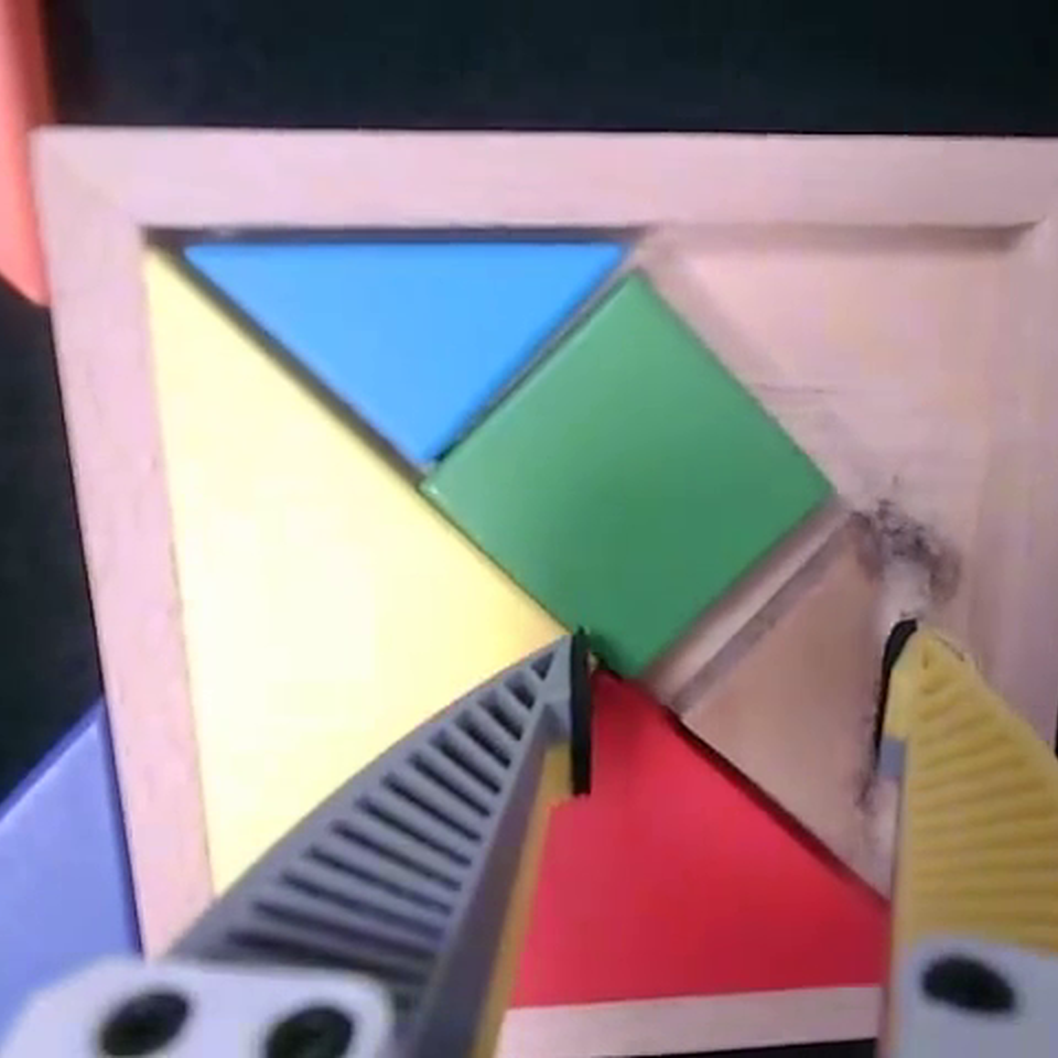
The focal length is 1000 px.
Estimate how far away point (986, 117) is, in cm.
12.0
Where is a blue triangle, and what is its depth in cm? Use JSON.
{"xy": [406, 307], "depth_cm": 11.3}
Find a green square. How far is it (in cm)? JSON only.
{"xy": [629, 474], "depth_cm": 11.8}
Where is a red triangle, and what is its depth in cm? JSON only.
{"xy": [662, 862], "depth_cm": 13.6}
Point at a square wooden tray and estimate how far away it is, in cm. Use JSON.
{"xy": [574, 173], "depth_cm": 11.0}
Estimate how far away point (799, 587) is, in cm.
13.0
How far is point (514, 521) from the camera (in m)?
0.118
